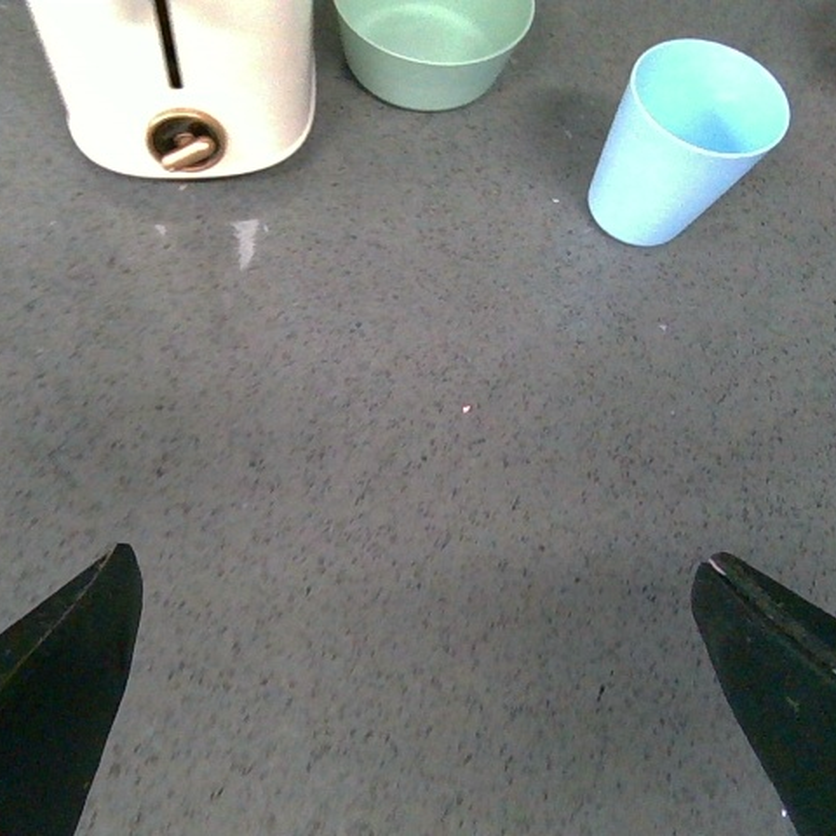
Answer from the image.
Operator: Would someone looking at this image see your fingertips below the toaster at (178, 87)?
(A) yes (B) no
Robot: A
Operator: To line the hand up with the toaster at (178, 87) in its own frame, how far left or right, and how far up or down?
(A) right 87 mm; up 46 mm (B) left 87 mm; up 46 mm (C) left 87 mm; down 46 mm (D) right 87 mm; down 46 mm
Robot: B
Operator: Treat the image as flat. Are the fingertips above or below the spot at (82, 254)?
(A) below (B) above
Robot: A
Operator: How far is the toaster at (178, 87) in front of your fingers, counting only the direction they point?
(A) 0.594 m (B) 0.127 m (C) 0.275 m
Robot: C
